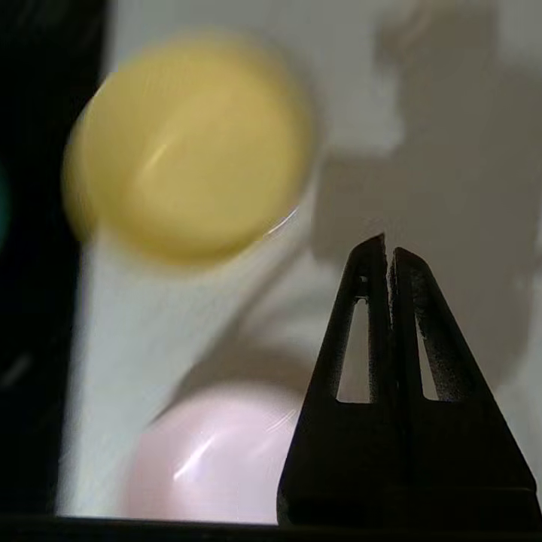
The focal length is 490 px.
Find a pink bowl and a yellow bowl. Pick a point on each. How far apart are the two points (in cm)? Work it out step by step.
Pink bowl: at (212, 449), depth ~ 27.1 cm
Yellow bowl: at (193, 144), depth ~ 29.1 cm
Offset across the image ~ 17.5 cm
Depth offset = 29.1 - 27.1 = 2.0 cm
Straight-line distance = sqrt(offset across the image**2 + depth offset**2) = sqrt(17.5**2 + 2.0**2) = 17.6 cm
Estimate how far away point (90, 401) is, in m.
0.290
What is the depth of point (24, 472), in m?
0.286
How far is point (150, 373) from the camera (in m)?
0.287
